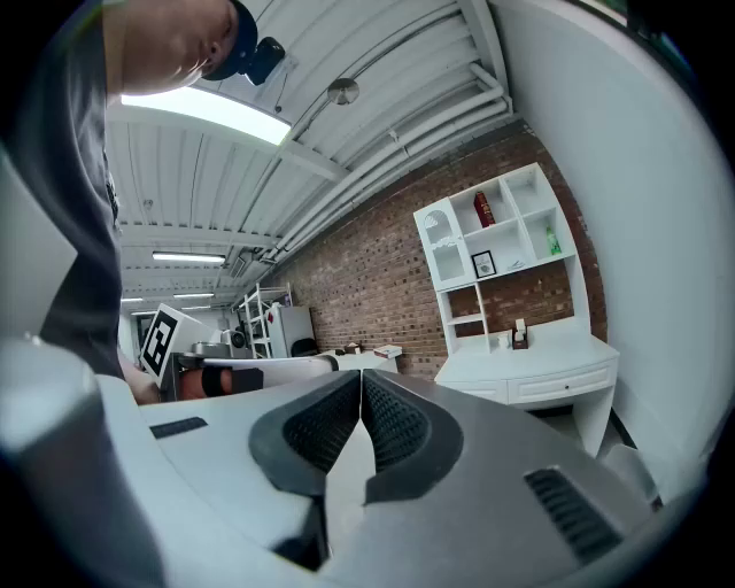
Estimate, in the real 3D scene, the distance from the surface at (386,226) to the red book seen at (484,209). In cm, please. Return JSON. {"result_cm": 104.3}
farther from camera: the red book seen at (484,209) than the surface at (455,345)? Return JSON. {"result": false}
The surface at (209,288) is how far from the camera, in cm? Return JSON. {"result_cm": 408.2}
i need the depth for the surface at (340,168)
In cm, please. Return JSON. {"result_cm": 178.4}
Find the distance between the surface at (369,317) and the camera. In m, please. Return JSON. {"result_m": 2.065}
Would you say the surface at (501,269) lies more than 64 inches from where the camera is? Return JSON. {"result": false}
